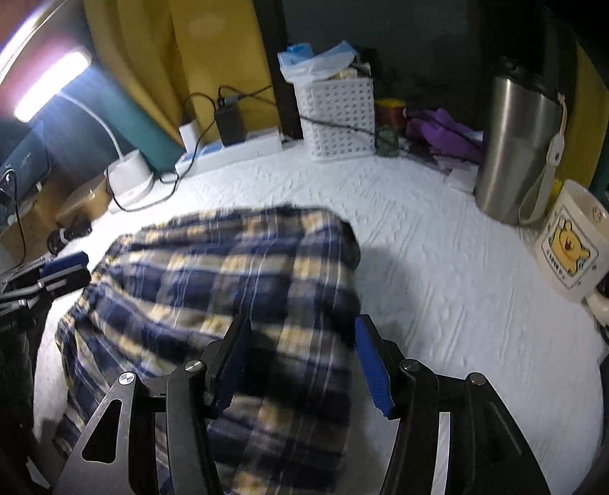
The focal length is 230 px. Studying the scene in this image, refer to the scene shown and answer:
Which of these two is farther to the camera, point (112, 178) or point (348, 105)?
point (112, 178)

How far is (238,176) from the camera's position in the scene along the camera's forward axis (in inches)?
12.02

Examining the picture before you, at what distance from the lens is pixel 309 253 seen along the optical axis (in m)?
0.14

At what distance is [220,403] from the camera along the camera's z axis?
0.208ft

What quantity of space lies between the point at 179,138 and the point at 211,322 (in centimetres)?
36.4

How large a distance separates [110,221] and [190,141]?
0.20 m

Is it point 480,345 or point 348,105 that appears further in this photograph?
point 348,105

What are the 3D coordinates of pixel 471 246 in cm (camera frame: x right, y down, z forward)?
(15.5, -1.4, 17.6)

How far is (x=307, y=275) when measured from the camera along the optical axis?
5.00 inches

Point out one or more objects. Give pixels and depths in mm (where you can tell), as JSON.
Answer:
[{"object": "bear mug", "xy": [570, 243]}, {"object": "steel tumbler", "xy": [518, 152]}, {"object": "plaid pants", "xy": [228, 289], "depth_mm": 126}]

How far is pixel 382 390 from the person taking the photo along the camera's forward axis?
7.0cm

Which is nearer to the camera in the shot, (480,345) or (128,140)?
(480,345)

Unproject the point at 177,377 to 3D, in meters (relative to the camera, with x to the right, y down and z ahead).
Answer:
(-0.041, 0.038, 0.064)

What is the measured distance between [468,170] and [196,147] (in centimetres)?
41.5

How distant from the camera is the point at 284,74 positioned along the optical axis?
0.22m

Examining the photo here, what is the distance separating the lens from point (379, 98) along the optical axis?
300 millimetres

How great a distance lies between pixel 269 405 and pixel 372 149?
1.019ft

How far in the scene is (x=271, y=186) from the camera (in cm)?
27.5
